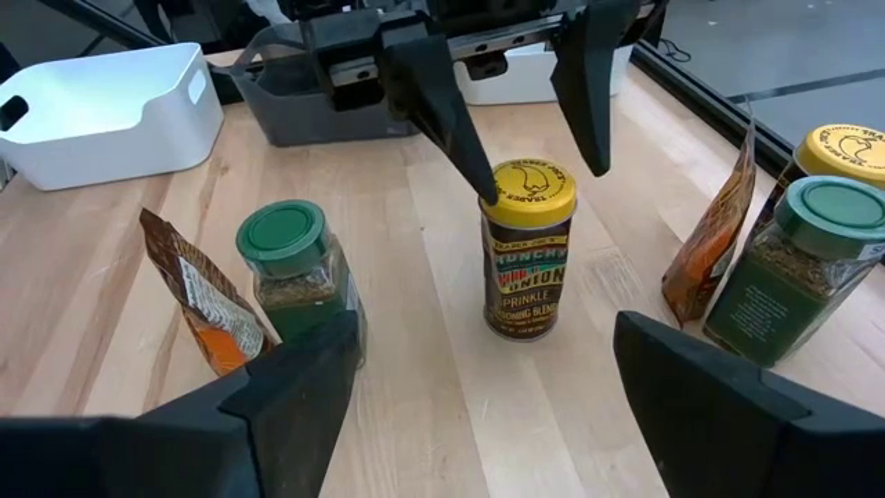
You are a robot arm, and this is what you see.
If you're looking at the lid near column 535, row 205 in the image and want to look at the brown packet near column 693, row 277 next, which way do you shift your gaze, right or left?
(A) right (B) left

A

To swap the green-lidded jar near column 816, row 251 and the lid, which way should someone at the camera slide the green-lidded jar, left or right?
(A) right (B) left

B

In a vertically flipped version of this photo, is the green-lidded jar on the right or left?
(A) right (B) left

A

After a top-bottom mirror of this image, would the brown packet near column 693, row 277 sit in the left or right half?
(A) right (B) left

A

